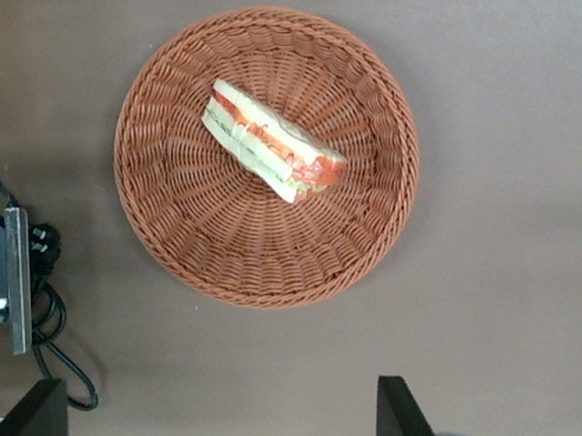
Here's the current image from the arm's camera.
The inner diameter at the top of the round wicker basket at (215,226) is 10.7 in.
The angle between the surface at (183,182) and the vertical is 88 degrees.
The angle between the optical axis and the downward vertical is 16 degrees.
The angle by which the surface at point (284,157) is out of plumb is 49 degrees.
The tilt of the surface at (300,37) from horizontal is 61 degrees.
